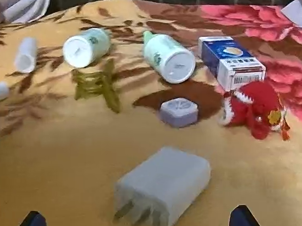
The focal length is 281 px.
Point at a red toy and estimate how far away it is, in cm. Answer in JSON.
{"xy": [256, 108], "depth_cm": 23.6}
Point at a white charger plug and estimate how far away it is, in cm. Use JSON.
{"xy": [165, 187], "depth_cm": 15.4}
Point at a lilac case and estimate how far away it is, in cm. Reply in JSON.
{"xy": [179, 112], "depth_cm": 27.0}
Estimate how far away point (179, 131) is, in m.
0.270
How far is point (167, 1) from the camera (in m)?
0.746
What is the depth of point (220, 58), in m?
0.327
